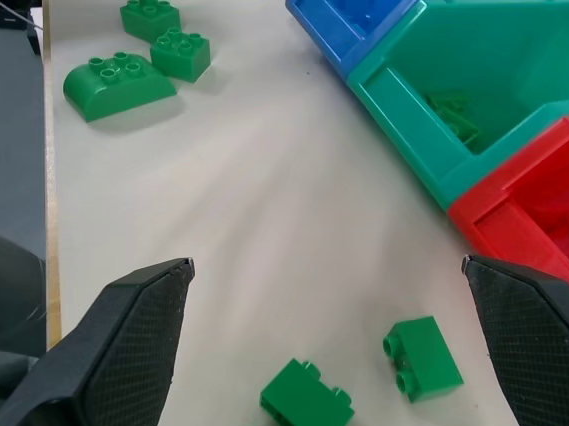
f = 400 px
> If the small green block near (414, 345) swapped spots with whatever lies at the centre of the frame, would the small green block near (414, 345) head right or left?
left
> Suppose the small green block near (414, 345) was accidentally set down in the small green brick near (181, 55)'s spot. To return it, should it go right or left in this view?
right
